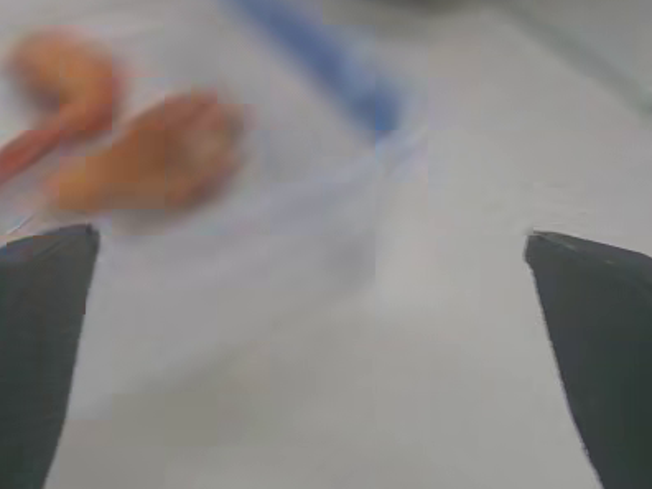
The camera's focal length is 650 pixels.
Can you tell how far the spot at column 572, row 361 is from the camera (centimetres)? 9.2
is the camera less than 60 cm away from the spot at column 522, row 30 yes
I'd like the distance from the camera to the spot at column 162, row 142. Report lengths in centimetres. 21.6
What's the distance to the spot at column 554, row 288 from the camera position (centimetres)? 9.8
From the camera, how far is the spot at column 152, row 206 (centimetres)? 21.1
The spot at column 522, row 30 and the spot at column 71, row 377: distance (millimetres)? 299
